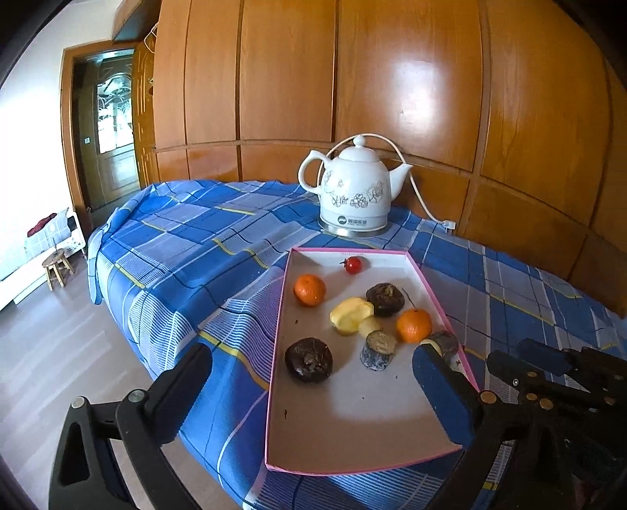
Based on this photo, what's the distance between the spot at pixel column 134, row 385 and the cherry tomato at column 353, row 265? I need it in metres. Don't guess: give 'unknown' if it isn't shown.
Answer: 0.929
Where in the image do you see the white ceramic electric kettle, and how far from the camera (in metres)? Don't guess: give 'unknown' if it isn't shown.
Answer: column 355, row 192, 0.422 m
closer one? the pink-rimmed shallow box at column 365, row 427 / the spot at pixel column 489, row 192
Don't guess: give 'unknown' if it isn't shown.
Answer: pink-rimmed shallow box at column 365, row 427
